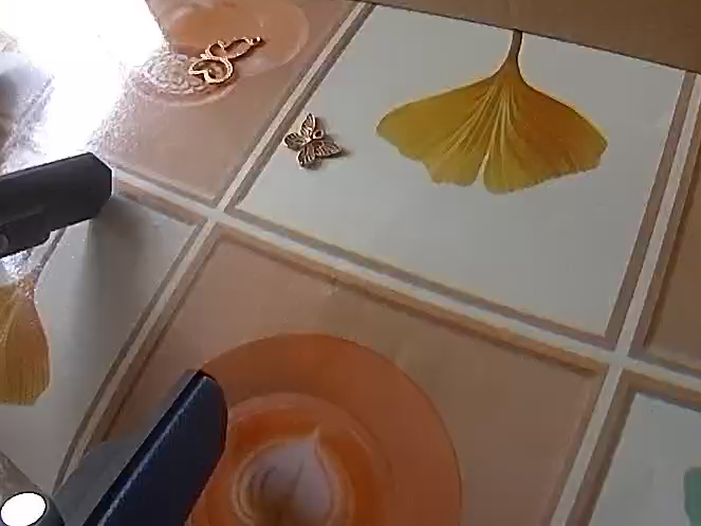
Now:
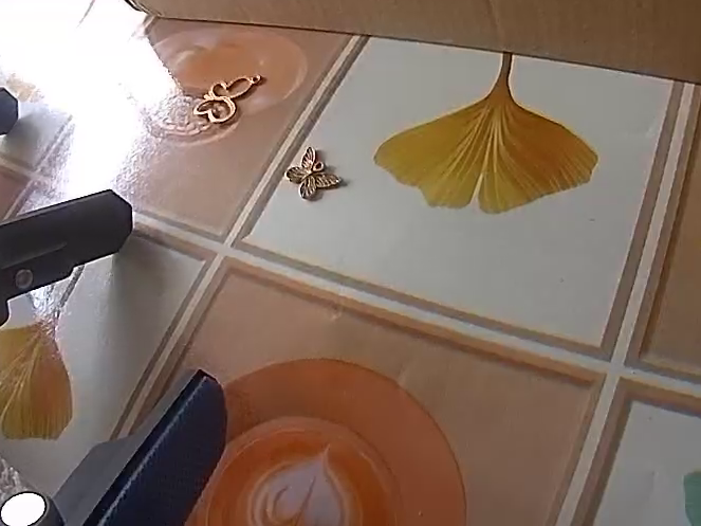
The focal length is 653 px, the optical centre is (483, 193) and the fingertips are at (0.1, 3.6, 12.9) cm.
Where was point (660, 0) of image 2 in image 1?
out of view
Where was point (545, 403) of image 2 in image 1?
[545, 391]
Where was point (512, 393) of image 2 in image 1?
[512, 379]
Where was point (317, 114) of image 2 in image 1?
[319, 80]
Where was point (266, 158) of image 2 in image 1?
[263, 122]
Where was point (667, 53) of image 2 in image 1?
[683, 44]
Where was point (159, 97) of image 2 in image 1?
[151, 55]
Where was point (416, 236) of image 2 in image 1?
[418, 212]
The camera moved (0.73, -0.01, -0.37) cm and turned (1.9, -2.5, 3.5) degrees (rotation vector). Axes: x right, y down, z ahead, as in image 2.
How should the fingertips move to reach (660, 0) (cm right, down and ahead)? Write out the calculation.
Match in image 1: out of view, so can't triangulate
Depth ≈ 13.8 cm
Right of the camera ≈ 4.0 cm
Down from the camera ≈ -4.3 cm
Offset = (right, down, depth) - fingertips = (4.0, -4.3, 13.8) - (0.1, 3.6, 12.9) = (3.9, -7.9, 0.9) cm
Between the fingers? no
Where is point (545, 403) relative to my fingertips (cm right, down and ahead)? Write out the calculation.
Match in image 1: (545, 391)
Lens distortion: small
Corrected for the turn = (545, 391) rotated by (-1.9, 2.5, -3.5) degrees = (588, 411)
Disparity in x = 588 - 545 = 43 px
Pixels from centre = 588 - 483 = 105 px
Depth = (focal length · move right - pixels from centre · move ahead) / disparity = (653 · 0.73 - 105 · (-0.37)) / 43 = (476.69 - (-38.85)) / 43 = 515.54 / 43 = 12.0 cm
Right of the camera ≈ 1.2 cm
Down from the camera ≈ 4.0 cm
Offset = (right, down, depth) - fingertips = (1.2, 4.0, 12.0) - (0.1, 3.6, 12.9) = (1.1, 0.4, -0.9) cm
Between the fingers? yes
